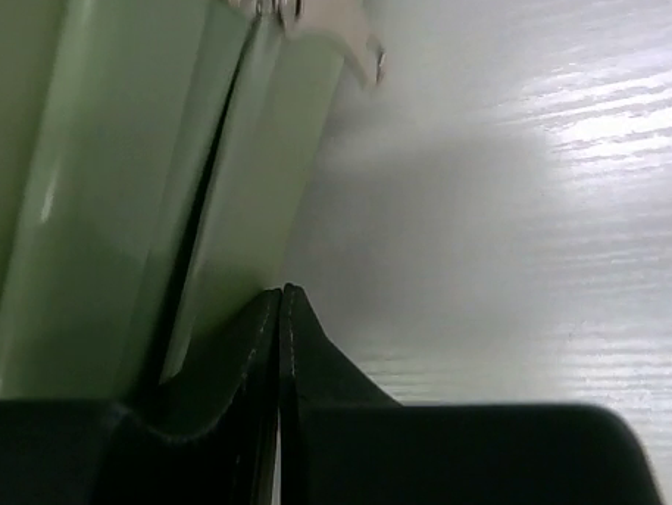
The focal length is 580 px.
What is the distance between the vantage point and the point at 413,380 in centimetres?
20.0

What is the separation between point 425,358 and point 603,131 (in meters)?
0.090

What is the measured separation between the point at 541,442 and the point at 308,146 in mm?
118

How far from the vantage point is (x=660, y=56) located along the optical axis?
0.564 ft

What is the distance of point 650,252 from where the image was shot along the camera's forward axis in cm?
17.8

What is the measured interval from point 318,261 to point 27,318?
0.126 meters

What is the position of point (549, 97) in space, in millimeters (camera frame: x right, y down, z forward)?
(65, -48, 181)

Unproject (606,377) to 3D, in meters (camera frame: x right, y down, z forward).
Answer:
(0.082, 0.038, 0.184)

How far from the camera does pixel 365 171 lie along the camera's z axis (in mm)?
198

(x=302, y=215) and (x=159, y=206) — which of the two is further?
(x=302, y=215)

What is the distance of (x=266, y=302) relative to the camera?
12.9cm

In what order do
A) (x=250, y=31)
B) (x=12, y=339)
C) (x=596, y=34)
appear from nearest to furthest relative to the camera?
(x=12, y=339)
(x=250, y=31)
(x=596, y=34)

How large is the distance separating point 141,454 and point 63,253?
0.199 ft

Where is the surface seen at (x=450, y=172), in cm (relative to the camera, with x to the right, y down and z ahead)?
(3.7, -2.6, 19.0)

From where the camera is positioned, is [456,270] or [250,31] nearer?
[250,31]

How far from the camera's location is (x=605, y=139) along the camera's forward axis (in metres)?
0.178

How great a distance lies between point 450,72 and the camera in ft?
0.615

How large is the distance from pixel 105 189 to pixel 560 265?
143mm

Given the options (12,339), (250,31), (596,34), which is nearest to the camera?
(12,339)

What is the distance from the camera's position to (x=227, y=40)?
0.108 m

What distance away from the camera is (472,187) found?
189 mm

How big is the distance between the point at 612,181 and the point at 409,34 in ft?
0.258

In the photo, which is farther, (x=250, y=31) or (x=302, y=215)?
(x=302, y=215)
